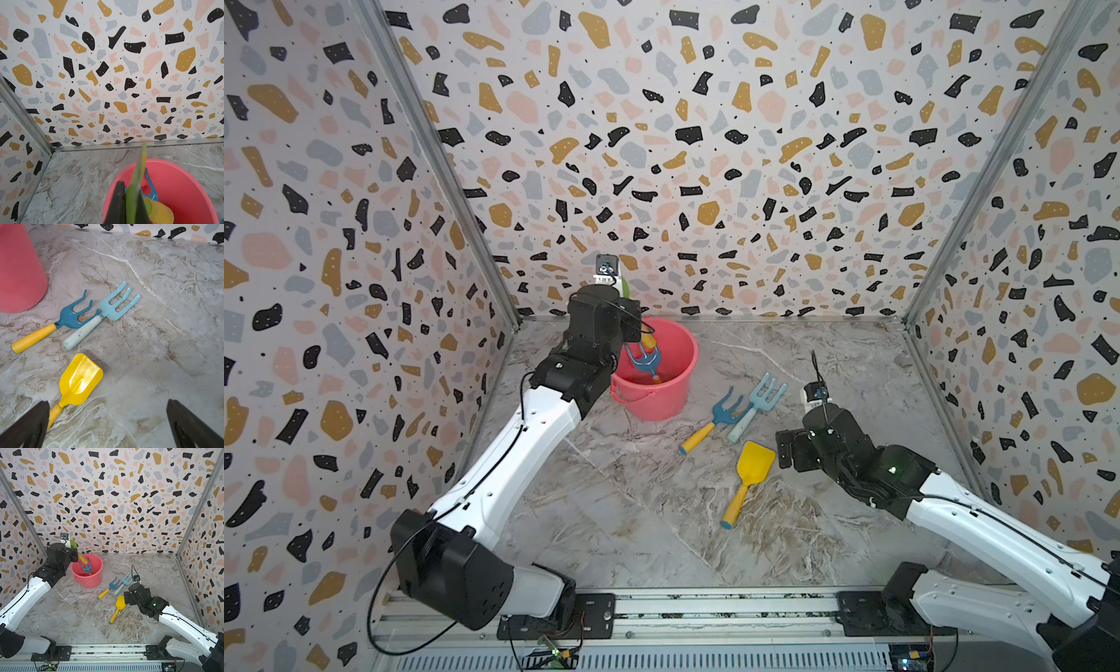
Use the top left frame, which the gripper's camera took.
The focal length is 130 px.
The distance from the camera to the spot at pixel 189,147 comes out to 484 millimeters.
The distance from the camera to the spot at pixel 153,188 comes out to 293 millimeters.
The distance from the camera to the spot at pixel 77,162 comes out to 540 millimeters.
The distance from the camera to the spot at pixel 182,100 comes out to 430 millimeters.
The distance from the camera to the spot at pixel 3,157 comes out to 456 millimeters.
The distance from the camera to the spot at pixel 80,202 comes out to 424 millimeters.
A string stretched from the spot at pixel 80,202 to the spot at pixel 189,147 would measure 453 millimeters.
